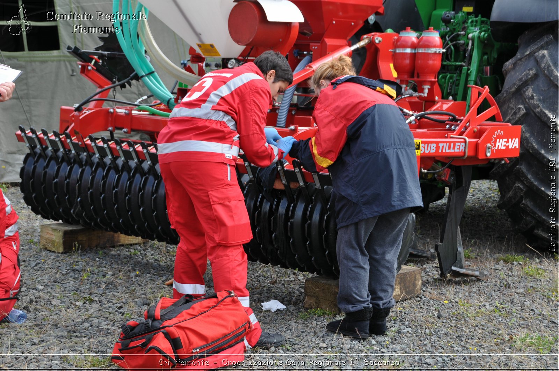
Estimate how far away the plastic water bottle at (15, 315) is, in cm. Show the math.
Edge pixels: (8, 314), (26, 319)
True size ≈ 10.3 cm
Size in pixels = √((26 − 8)² + (319 − 314)²) = 19 px
Focal length ≈ 610 px
Distance from the camera = focal length × true size / size in pixels = 610 × 10.3 / 19 = 330.7 cm
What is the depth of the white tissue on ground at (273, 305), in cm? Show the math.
Edge pixels: (262, 310), (283, 304)
True size ≈ 12.4 cm
Size in pixels = √((283 − 262)² + (310 − 304)²) = 22 px
Distance from the camera = focal length × true size / size in pixels = 610 × 12.4 / 22 = 343.8 cm
